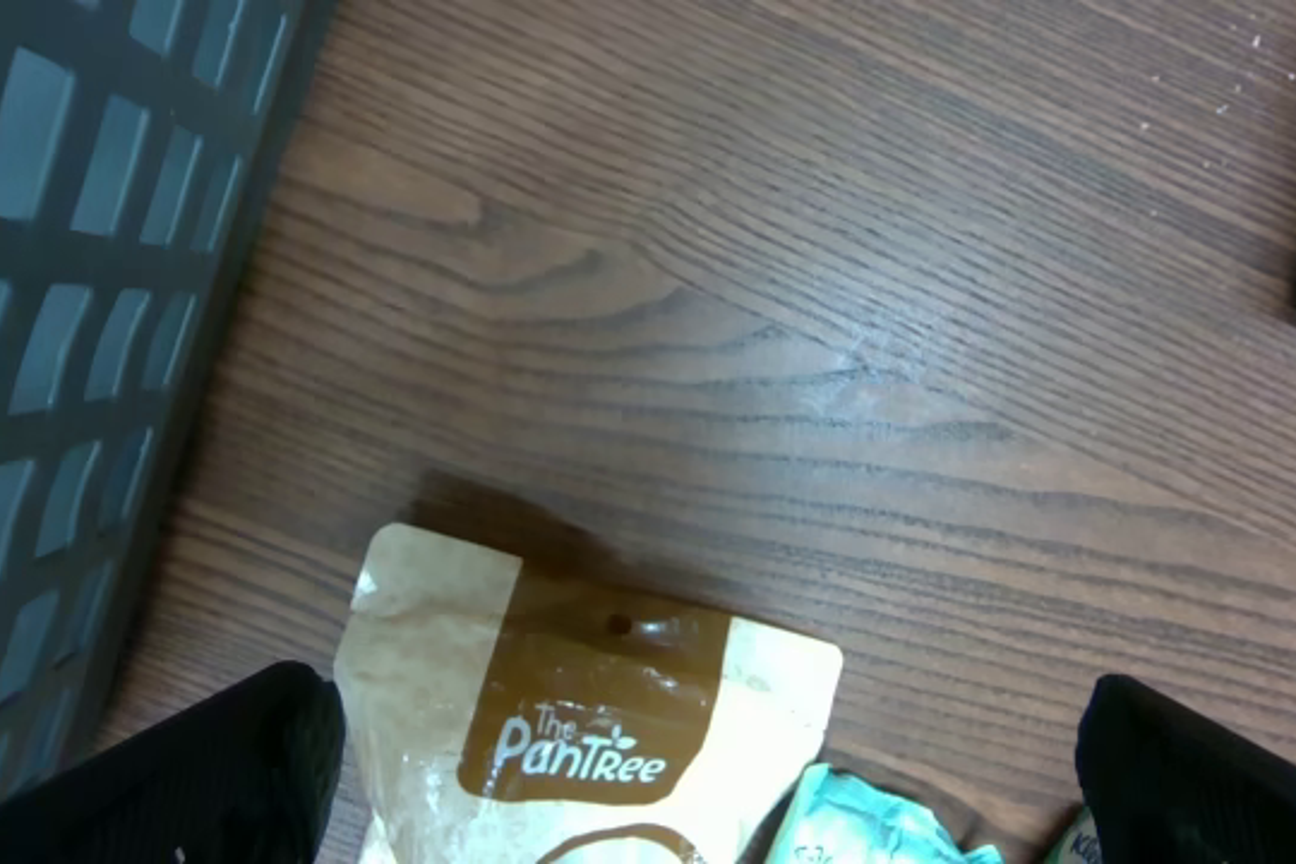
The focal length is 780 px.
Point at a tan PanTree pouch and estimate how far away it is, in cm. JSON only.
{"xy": [589, 718], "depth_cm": 22.6}
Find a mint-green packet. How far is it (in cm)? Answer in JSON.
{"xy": [850, 824], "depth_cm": 25.4}
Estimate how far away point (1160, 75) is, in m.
0.252
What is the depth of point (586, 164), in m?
0.244
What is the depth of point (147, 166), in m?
0.156
